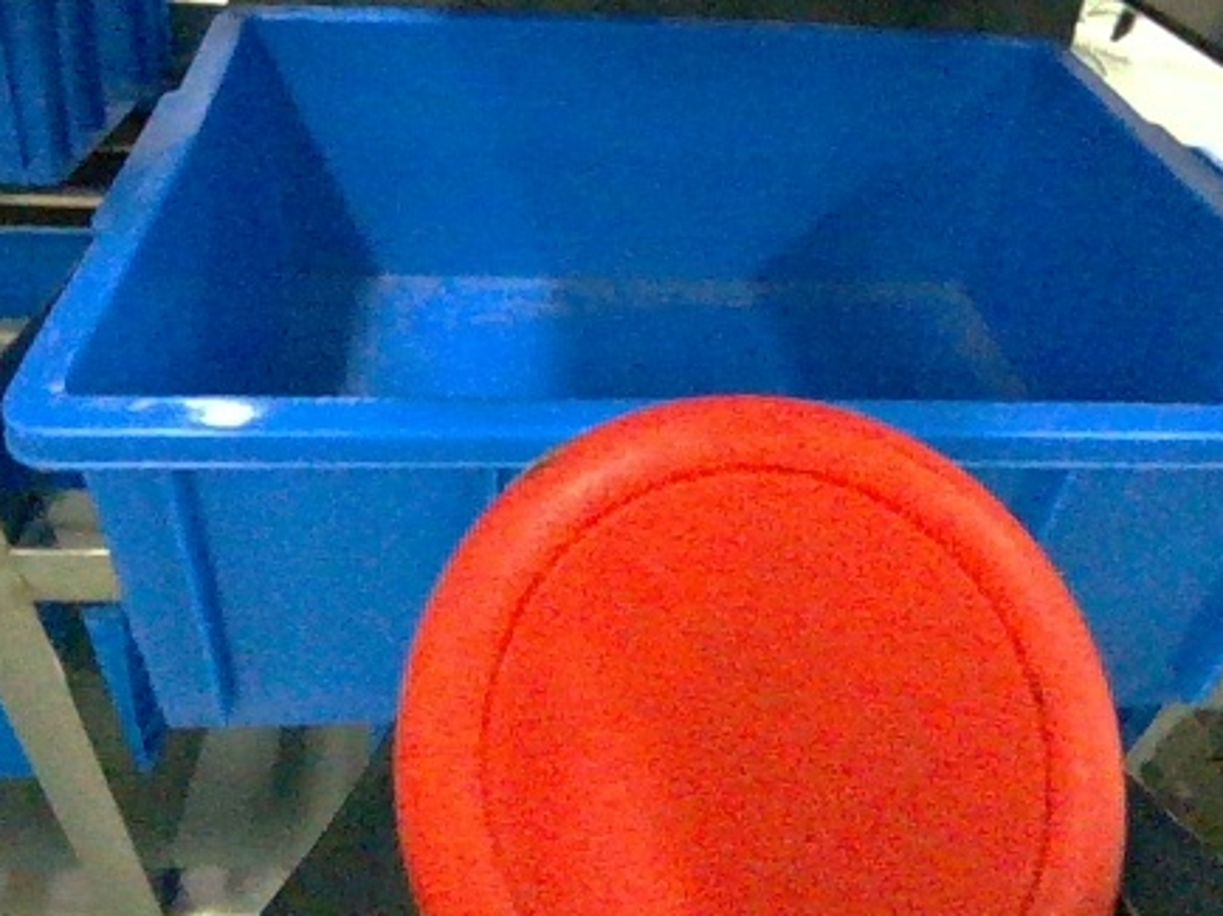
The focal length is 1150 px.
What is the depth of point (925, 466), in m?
0.067
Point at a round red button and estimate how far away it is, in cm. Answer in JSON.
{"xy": [765, 700], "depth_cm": 6.6}
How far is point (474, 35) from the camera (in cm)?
62.0
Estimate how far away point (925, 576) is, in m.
0.067
